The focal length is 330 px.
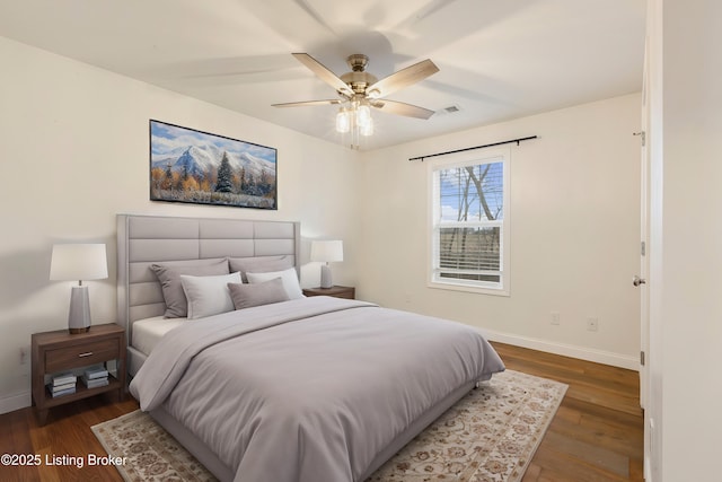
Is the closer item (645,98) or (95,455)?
(95,455)

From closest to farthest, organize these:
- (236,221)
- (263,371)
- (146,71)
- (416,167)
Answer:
(263,371)
(146,71)
(236,221)
(416,167)

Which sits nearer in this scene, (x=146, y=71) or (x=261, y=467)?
(x=261, y=467)

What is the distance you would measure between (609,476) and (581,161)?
111 inches

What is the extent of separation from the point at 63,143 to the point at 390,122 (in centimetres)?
306

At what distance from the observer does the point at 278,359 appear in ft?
5.77

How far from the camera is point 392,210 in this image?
490 cm

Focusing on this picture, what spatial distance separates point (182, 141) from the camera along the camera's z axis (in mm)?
3236

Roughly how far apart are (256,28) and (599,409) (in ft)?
11.8

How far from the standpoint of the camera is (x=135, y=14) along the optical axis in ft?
6.77

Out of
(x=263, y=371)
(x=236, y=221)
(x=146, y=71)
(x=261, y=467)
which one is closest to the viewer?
(x=261, y=467)

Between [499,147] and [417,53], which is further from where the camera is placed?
[499,147]

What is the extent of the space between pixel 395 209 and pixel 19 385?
4144 millimetres

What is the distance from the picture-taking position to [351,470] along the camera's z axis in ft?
4.62

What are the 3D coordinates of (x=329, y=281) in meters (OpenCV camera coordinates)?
(-0.41, 0.53, 4.36)

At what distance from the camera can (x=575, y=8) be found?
6.49ft

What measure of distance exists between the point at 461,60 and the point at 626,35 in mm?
1062

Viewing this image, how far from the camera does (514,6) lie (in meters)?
1.96

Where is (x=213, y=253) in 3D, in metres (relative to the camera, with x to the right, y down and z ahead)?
(-1.50, 0.13, 3.38)

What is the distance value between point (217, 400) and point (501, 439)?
1681mm

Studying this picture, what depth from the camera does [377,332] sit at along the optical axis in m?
2.26

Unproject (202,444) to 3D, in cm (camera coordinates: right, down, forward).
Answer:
(-82, 105, 171)

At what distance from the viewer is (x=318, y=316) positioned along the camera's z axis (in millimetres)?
2633
